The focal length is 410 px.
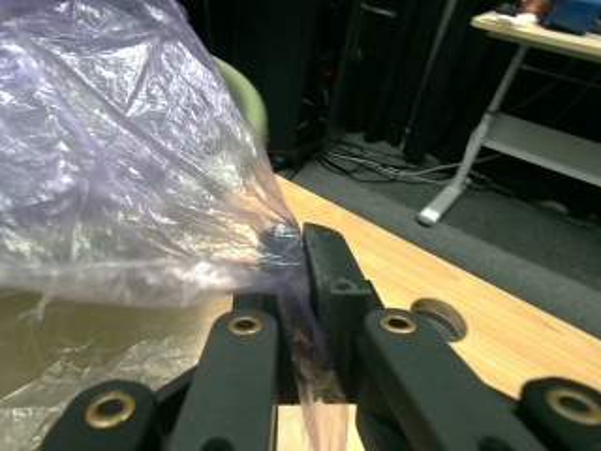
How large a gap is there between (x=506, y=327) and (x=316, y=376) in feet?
1.142

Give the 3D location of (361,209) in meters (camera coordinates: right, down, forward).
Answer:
(0.242, -0.064, 1.688)

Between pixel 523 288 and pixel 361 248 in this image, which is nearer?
pixel 361 248

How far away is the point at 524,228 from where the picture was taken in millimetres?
1770

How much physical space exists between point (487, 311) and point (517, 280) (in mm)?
1246

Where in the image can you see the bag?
(34, 141)

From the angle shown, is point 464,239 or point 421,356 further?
point 464,239

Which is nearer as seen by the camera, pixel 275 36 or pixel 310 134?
pixel 275 36

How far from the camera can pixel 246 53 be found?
1.492 m

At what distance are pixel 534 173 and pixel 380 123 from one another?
738 millimetres

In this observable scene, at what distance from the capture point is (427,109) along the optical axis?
1969 millimetres

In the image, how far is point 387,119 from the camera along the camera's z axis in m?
2.151

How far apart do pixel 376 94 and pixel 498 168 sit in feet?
2.191

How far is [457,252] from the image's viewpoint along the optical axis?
156.0cm

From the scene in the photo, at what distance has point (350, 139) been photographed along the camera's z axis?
216.4cm

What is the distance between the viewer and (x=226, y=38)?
1.462 meters

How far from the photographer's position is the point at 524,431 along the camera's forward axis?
0.157ft

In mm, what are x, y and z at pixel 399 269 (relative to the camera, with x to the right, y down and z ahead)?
(96, 44, 413)
